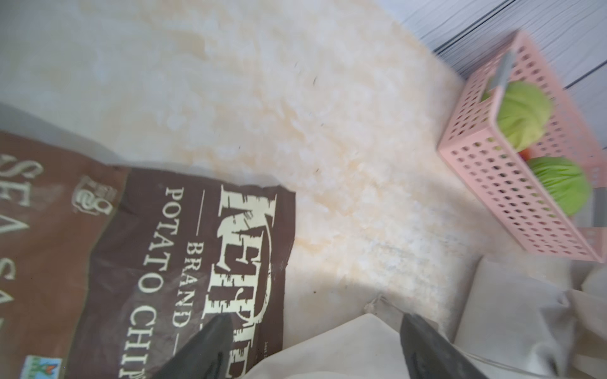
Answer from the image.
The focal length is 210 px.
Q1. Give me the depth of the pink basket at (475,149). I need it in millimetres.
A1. 272

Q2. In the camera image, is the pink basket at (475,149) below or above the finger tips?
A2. above

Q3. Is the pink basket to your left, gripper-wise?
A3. no

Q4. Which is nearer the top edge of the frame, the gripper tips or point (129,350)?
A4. the gripper tips

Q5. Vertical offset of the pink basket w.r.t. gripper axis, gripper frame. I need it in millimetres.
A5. up by 21

